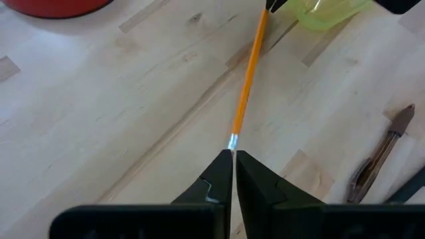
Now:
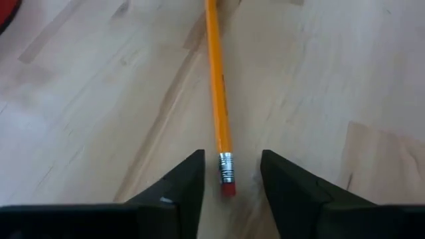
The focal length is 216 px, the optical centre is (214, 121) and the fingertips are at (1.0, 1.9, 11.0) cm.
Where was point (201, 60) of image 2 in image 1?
[234, 78]
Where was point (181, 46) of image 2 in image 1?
[224, 63]
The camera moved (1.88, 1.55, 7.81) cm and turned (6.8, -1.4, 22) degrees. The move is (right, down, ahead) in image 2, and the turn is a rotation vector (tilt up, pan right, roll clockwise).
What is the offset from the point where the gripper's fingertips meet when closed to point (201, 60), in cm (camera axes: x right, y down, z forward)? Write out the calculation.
In image 1: (234, 78)
Lens distortion: small
Without the rotation = (234, 78) rotated by (-6.8, 1.4, -22) degrees = (226, 98)
Parallax in y = 98 - 60 = 38 px
Pixels from centre = 98 - 121 = -23 px
Depth = (focal length × move down - pixels from centre × move ahead) / parallax = (216 × 1.55 - (-23) × 7.81) / 38 = (334.8 - (-179.63)) / 38 = 514.43 / 38 = 13.5 cm
Right of the camera = (x - centre x) × depth / focal length = (201 - 214) × 13.5 / 216 = -0.8 cm
Down from the camera = (y - centre y) × depth / focal length = (60 - 121) × 13.5 / 216 = -3.8 cm
From the fingertips = (right, down, depth) - fingertips = (-0.8, -3.8, 13.5) - (1.0, 1.9, 11.0) = (-1.8, -5.7, 2.5) cm
Between the fingers? no
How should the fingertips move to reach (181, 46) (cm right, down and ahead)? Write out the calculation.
In image 1: (224, 63)
Lens distortion: small
Without the rotation = (224, 63) rotated by (-6.8, 1.4, -22) degrees = (212, 89)
Parallax in y = 89 - 46 = 43 px
Pixels from centre = 89 - 121 = -32 px
Depth = (focal length × move down - pixels from centre × move ahead) / parallax = (216 × 1.55 - (-32) × 7.81) / 43 = (334.8 - (-249.92)) / 43 = 584.72 / 43 = 13.6 cm
Right of the camera = (x - centre x) × depth / focal length = (181 - 214) × 13.6 / 216 = -2.1 cm
Down from the camera = (y - centre y) × depth / focal length = (46 - 121) × 13.6 / 216 = -4.7 cm
From the fingertips = (right, down, depth) - fingertips = (-2.1, -4.7, 13.6) - (1.0, 1.9, 11.0) = (-3.1, -6.6, 2.6) cm
Between the fingers? no
